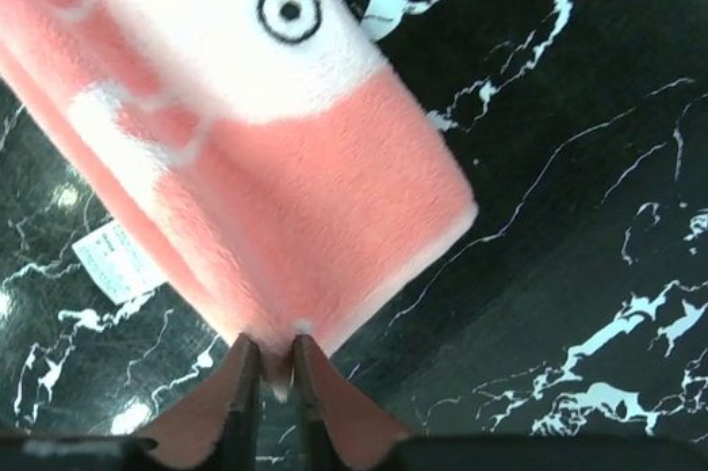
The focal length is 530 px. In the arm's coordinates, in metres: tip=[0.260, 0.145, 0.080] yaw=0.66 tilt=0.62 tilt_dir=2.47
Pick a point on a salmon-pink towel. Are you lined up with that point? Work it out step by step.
Salmon-pink towel: at (209, 83)
Spot straight below the gripper: (275, 342)
Error right in the image: about -0.029 m
Error up in the image: about 0.074 m
Image right, in the arm's axes = (cos(yaw), sin(yaw)) = (cos(0.66), sin(0.66)) = (0.790, 0.613)
Image up, in the arm's axes = (-sin(yaw), cos(yaw)) = (-0.613, 0.790)
Move = error right * image right + error up * image up = -0.029 * (0.790, 0.613) + 0.074 * (-0.613, 0.790) = (-0.068, 0.041) m
Goal = tip + move = (0.260, 0.145) + (-0.068, 0.041) = (0.192, 0.186) m
Distance to move = sqrt((-0.068)^2 + 0.041^2) = 0.079 m
Lined up (within 0.02 m)? 0.079 >= 0.02, so no
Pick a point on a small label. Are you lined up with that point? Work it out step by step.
Small label: at (118, 265)
Spot straight below the gripper: (275, 342)
Error right in the image: about -0.083 m
Error up in the image: about 0.002 m
Image right, in the arm's axes = (cos(yaw), sin(yaw)) = (cos(0.66), sin(0.66)) = (0.790, 0.613)
Image up, in the arm's axes = (-sin(yaw), cos(yaw)) = (-0.613, 0.790)
Move = error right * image right + error up * image up = -0.083 * (0.790, 0.613) + 0.002 * (-0.613, 0.790) = (-0.067, -0.049) m
Goal = tip + move = (0.260, 0.145) + (-0.067, -0.049) = (0.193, 0.096) m
Distance to move = sqrt((-0.067)^2 + (-0.049)^2) = 0.083 m
Lined up (within 0.02 m)? 0.083 >= 0.02, so no
